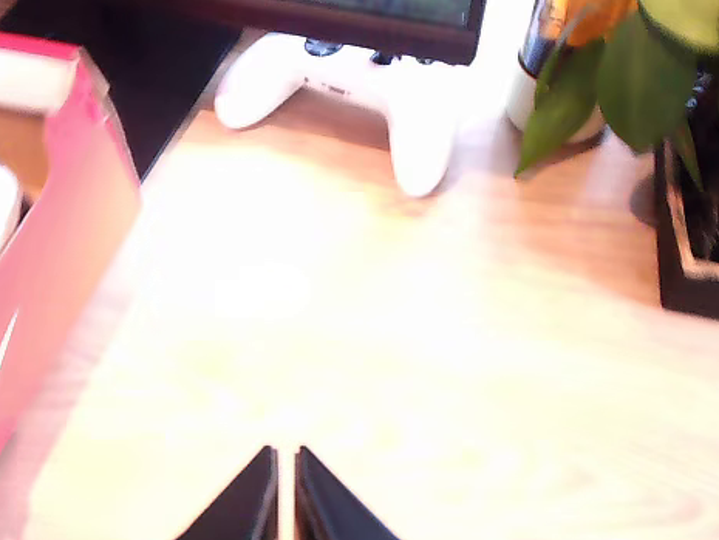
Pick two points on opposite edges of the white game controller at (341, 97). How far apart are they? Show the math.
Real size ≈ 14.9 cm
Edges: (238, 58), (453, 140)
Size in the image = √((453 − 238)² + (140 − 58)²) = 230 px
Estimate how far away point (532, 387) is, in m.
0.350
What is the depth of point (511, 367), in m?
0.358
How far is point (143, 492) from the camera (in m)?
0.335
